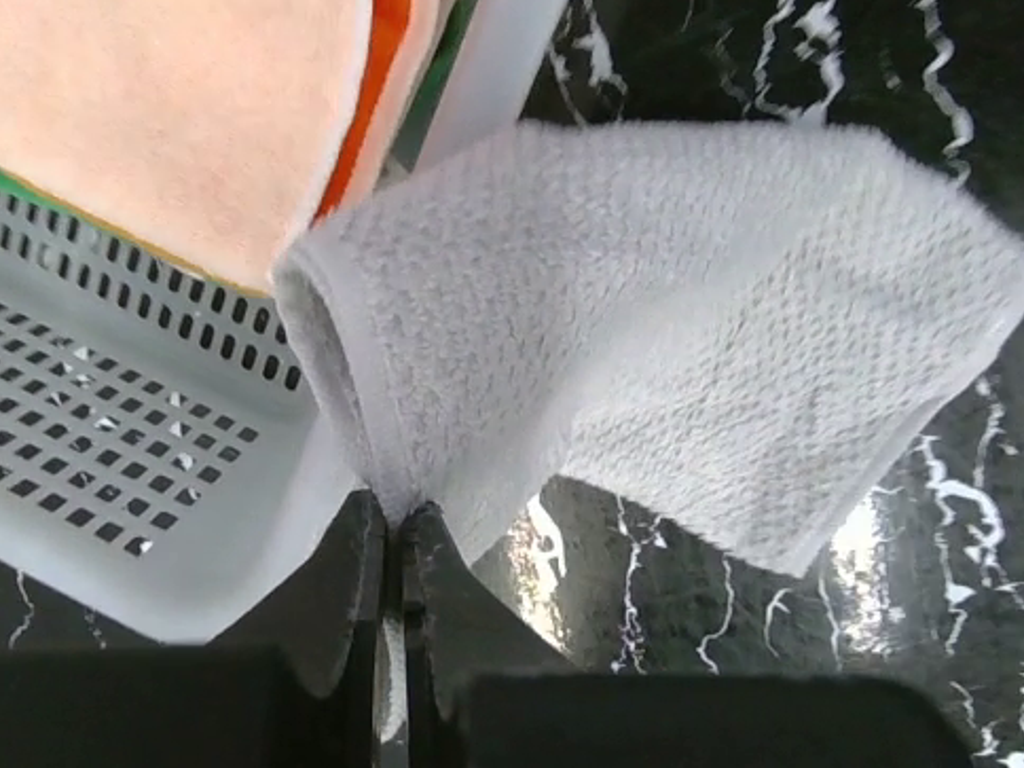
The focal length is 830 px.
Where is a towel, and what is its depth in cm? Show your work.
Pixel: (709, 324)
Edges: (645, 505), (665, 124)
Apparent size = √((665 − 645)² + (505 − 124)²) = 382 px
Physical size ≈ 9.3 cm
Distance = focal length × physical size ÷ apparent size = 830 × 9.3 ÷ 382 = 20.2 cm
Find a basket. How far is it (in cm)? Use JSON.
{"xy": [94, 411], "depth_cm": 29.7}
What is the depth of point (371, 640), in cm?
8.2
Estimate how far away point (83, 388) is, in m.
0.304
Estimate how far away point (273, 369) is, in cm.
32.3
